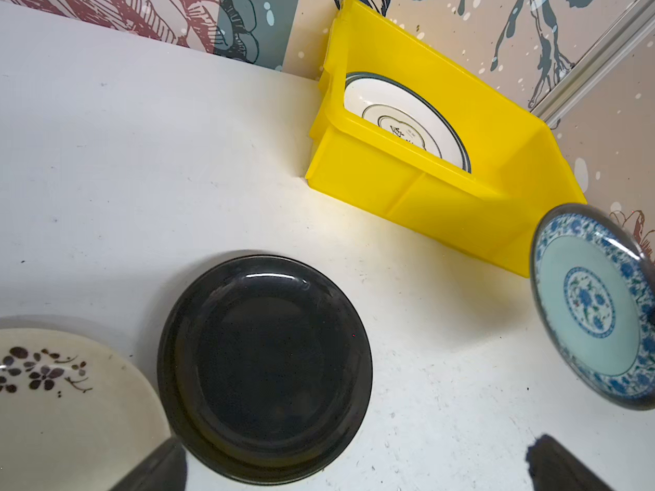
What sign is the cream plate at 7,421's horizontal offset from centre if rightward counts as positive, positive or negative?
negative
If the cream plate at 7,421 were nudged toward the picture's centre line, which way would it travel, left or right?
right
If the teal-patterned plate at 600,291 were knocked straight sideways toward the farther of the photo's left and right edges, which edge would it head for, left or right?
left
